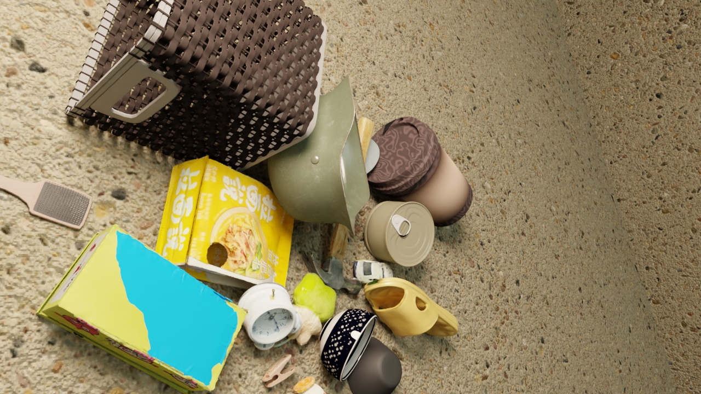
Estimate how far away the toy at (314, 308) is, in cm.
83.6
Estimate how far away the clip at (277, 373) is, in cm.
77.2
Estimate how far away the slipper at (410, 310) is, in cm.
97.3
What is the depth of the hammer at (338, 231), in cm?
93.7
